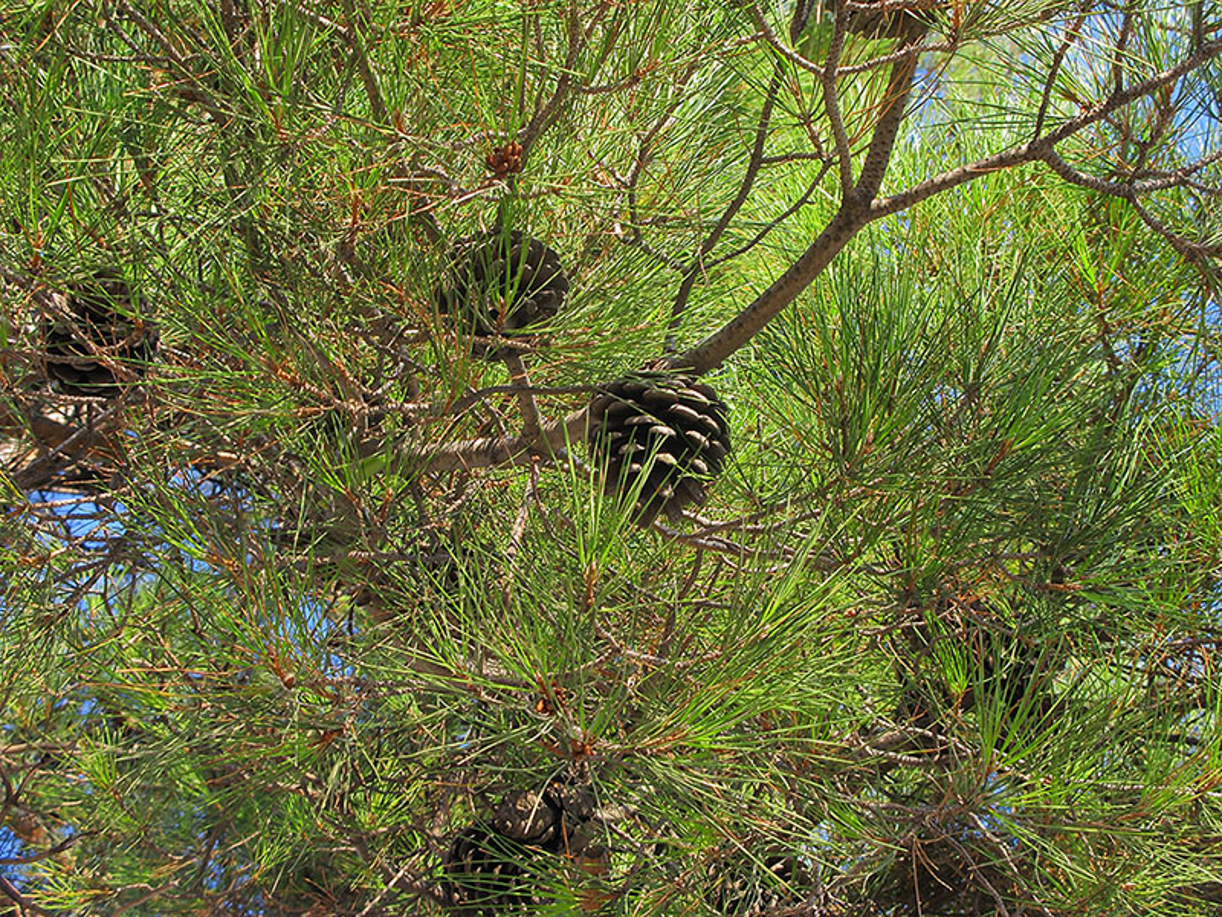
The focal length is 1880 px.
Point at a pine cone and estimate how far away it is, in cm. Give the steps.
Pixel: (659, 440)
Endpoints: (628, 378), (691, 503)
Size in pixels = sqrt((691 - 628)^2 + (503 - 378)^2) = 140 px
True size: about 7.3 cm
Depth = focal length * true size / size in pixels = 1880 * 7.3 / 140 = 98.0 cm
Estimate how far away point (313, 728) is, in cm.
93.4
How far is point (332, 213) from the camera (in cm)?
98.7
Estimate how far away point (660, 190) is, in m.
1.078
